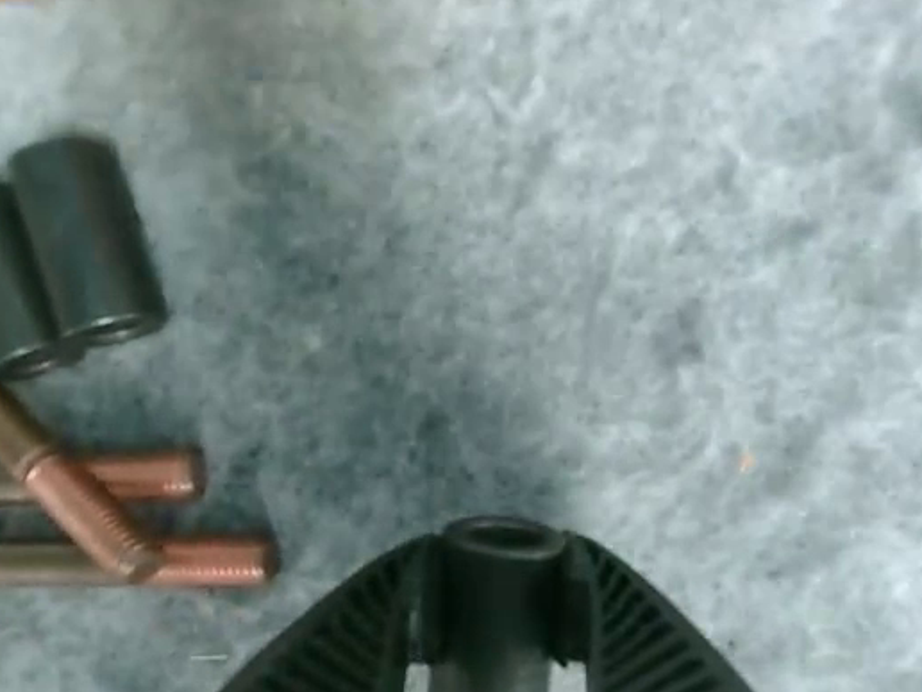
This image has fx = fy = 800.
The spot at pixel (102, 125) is 0.0 inches above the table.
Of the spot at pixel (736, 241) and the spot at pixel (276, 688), the spot at pixel (736, 241) is lower.
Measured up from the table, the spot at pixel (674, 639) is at 1.5 inches.
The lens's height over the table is 5.3 inches.
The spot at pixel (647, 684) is 1.8 inches above the table.
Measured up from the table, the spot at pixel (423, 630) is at 1.4 inches.
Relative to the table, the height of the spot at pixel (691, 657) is 1.6 inches.
